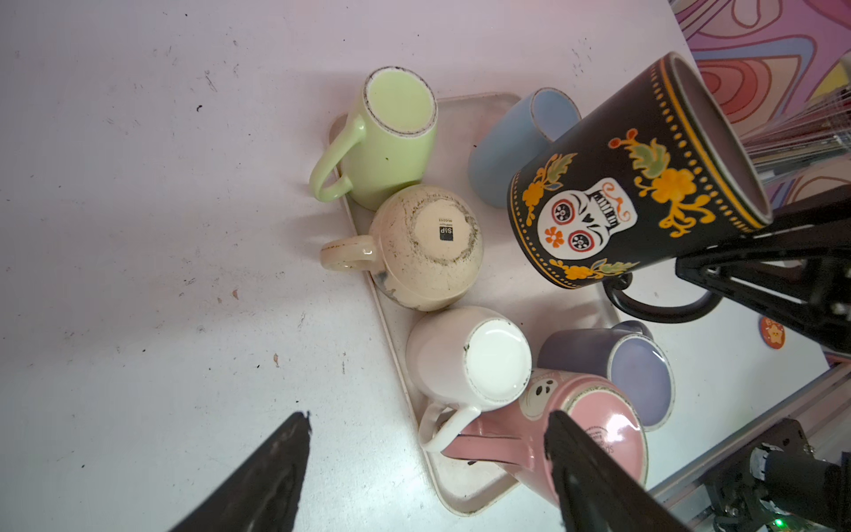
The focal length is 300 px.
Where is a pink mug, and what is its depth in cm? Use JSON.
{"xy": [503, 436], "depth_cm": 21.2}
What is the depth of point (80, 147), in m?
0.247
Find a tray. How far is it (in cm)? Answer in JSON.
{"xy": [545, 309], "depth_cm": 34.2}
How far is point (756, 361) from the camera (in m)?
0.427
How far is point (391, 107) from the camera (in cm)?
21.9
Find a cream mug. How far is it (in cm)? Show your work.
Location: (421, 250)
Endpoints: (384, 293), (436, 186)
Size in the image = √((436 − 384)² + (293 − 186)²) = 119 px
Actual size ≈ 8.9 cm
Depth = focal length × actual size ÷ size in the image = 300 × 8.9 ÷ 119 = 22.4 cm
